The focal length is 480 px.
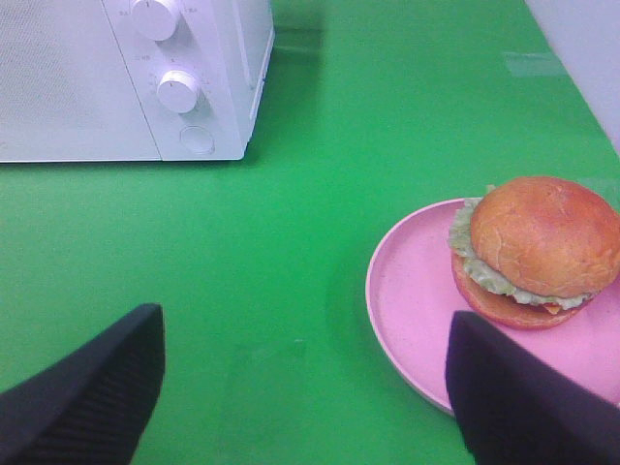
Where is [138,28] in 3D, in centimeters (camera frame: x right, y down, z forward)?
(-14.3, -15.4, 40.6)

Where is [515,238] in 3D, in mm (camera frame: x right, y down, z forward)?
(144, 17, 341)

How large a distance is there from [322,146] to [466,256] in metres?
0.233

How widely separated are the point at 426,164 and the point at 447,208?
8.6 cm

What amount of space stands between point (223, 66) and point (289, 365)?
269 millimetres

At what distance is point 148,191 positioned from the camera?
51.9 centimetres

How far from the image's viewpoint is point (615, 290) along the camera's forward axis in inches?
15.45

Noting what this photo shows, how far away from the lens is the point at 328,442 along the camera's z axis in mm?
339

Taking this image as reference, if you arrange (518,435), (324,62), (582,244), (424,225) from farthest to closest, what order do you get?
(324,62)
(424,225)
(582,244)
(518,435)

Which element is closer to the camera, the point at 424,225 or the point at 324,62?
the point at 424,225

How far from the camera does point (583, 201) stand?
34.1cm

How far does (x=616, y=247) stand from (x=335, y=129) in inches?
12.69

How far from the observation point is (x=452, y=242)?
38.9cm

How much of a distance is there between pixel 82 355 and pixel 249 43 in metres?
0.494

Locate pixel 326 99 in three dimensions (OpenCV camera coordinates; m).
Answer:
(0.021, -0.146, 0.614)

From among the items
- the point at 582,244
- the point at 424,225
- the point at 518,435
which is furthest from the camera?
the point at 424,225

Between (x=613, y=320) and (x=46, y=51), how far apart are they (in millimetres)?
534

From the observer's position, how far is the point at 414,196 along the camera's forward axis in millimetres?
490

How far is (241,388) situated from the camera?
368 millimetres

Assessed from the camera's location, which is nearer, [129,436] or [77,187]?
[129,436]

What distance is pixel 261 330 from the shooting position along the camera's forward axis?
0.399 metres

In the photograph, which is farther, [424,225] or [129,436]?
[424,225]

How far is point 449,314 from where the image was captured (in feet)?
1.302
